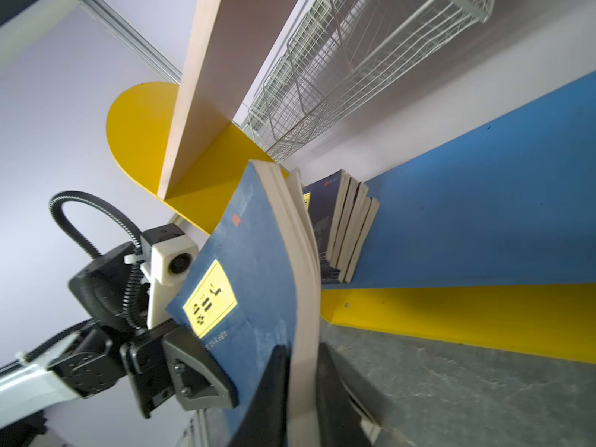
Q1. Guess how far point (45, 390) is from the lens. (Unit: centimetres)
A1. 28.2 centimetres

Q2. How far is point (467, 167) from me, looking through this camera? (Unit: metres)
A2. 0.285 metres

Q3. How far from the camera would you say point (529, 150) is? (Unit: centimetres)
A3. 23.6 centimetres

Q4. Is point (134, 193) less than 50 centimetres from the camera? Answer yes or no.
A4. no

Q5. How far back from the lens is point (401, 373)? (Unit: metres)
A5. 0.363 metres

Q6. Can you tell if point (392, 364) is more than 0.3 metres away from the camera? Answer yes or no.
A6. yes

